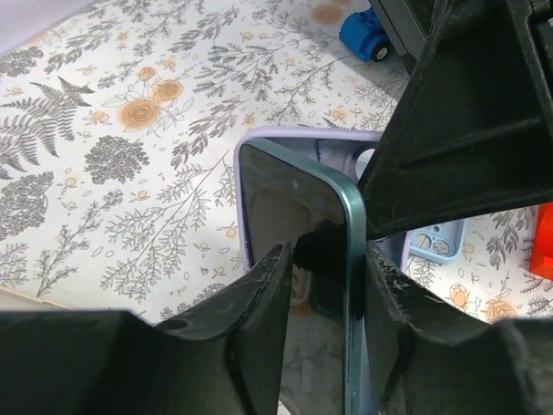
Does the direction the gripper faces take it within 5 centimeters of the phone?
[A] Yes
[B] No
[A]
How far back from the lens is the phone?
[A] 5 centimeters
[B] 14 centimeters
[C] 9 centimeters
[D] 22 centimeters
[B]
